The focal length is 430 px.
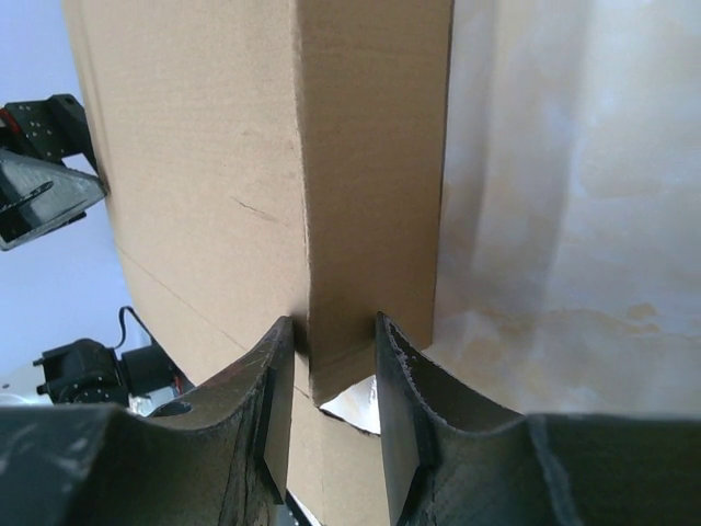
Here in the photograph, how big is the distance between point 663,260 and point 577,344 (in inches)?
1.37

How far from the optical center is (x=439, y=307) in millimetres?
171

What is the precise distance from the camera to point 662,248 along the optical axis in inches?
4.12

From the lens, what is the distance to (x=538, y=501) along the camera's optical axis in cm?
3.3

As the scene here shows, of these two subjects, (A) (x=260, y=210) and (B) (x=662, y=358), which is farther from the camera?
(A) (x=260, y=210)

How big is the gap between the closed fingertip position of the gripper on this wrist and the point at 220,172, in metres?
0.067

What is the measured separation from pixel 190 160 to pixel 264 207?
58 millimetres

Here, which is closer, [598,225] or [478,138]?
[598,225]

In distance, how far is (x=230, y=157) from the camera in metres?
0.140

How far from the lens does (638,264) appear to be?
0.110 metres

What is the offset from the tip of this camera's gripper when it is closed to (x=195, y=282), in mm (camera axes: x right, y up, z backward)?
(-71, 13, -57)

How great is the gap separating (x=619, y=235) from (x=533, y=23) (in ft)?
0.206

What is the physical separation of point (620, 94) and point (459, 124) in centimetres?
5.0

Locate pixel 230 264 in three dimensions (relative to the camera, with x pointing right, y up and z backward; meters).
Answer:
(-0.046, 0.001, -0.165)

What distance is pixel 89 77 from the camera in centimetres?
25.9

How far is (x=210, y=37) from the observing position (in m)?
0.132

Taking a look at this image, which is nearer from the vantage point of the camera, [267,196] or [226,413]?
[226,413]

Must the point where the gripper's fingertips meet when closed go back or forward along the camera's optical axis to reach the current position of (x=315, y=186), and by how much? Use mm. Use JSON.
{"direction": "back", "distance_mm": 35}

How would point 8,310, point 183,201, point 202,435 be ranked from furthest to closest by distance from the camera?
1. point 8,310
2. point 183,201
3. point 202,435

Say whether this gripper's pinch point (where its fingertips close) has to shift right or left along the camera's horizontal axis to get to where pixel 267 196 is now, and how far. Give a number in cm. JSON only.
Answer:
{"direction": "left", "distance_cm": 2.1}

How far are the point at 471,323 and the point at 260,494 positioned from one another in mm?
111

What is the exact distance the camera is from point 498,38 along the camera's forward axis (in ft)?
0.418

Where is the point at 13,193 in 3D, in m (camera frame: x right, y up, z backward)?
(-0.228, 0.049, -0.287)

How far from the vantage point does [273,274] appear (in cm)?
13.9

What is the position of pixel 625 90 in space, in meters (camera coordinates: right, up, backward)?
(0.068, 0.043, -0.104)

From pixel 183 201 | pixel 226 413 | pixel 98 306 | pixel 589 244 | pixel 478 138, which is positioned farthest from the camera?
pixel 98 306

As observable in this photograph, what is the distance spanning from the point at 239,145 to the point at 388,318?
7.3 cm
